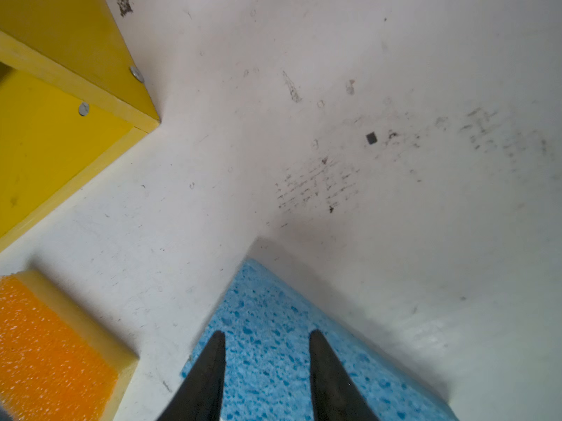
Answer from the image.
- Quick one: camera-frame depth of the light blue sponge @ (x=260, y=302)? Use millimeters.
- I'd say 130 mm.
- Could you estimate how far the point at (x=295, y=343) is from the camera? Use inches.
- 4.9 in.
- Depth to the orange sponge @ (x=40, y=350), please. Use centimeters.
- About 15.0 cm.
